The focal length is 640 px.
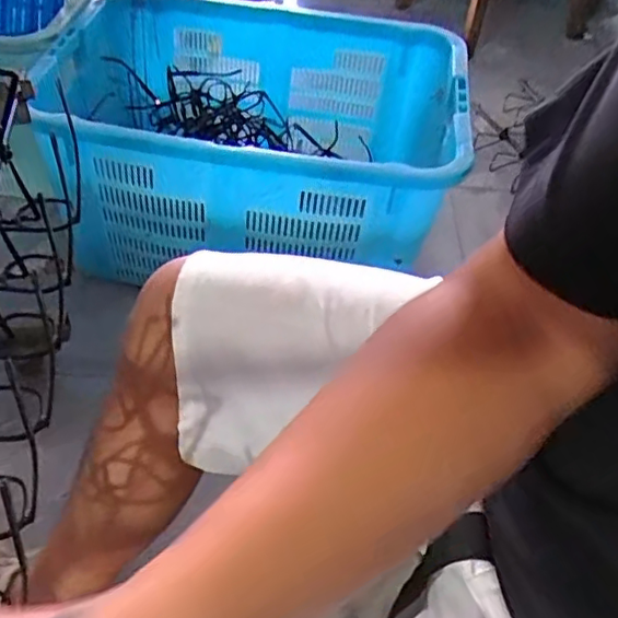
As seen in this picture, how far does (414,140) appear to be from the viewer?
1160 mm

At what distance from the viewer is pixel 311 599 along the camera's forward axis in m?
0.26

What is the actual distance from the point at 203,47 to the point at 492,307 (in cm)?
105.7

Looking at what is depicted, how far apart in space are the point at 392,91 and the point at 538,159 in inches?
35.85

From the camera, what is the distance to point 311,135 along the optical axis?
126.0 centimetres

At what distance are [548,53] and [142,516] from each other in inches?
66.86

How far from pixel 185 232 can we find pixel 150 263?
0.367 ft

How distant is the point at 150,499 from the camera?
2.019 ft

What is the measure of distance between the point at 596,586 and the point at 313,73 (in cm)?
106.5

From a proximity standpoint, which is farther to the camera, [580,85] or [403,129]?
[403,129]

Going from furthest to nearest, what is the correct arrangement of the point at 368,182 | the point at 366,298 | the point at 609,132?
the point at 368,182, the point at 366,298, the point at 609,132

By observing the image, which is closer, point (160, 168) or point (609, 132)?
point (609, 132)

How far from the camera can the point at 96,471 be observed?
23.99 inches

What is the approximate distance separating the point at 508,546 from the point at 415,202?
0.58 m

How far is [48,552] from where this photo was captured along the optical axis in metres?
0.64

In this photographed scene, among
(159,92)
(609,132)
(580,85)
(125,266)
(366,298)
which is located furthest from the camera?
(159,92)

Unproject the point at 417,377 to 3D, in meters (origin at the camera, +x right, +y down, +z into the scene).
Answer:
(0.047, 0.030, 0.288)

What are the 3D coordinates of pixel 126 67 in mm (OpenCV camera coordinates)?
(-338, -447, 1179)

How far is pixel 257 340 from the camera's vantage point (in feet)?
1.79

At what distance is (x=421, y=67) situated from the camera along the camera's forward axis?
3.773ft

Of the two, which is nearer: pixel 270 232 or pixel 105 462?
pixel 105 462

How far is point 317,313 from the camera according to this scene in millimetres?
548

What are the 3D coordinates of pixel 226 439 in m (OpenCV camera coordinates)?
(-0.075, 0.118, 0.577)
